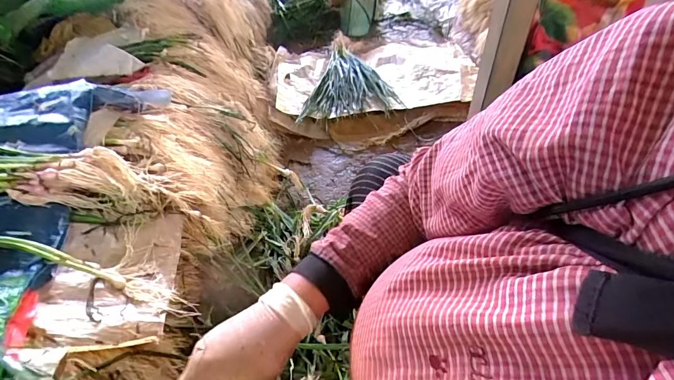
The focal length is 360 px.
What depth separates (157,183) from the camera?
59.8cm

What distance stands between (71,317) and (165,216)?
20.2 cm

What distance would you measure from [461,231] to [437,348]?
10.7 centimetres

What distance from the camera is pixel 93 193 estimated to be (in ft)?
1.859

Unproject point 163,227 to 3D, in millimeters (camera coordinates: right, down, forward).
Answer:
(-281, 60, 580)

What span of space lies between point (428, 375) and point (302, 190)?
0.920 metres

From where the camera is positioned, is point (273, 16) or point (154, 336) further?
point (273, 16)

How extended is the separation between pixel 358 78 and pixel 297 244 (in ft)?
2.717

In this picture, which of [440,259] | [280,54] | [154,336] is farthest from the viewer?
[280,54]

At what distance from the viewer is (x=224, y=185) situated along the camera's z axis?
31.75 inches

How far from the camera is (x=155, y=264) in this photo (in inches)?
20.95

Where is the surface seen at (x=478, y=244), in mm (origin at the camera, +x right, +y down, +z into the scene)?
(99, 38, 252)

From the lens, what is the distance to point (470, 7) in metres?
1.670

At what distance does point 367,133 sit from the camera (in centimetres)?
129.8

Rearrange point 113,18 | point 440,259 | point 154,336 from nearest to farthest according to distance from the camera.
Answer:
point 440,259 → point 154,336 → point 113,18

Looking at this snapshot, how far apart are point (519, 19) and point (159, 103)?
34.59 inches

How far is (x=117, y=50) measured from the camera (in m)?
0.856

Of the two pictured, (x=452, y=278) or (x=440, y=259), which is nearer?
(x=452, y=278)

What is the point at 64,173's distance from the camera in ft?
1.796

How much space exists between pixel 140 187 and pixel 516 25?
0.939m

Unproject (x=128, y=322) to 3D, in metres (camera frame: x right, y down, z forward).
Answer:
(-0.261, 0.164, 0.446)

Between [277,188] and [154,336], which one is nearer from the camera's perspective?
[154,336]

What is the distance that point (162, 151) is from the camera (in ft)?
2.145
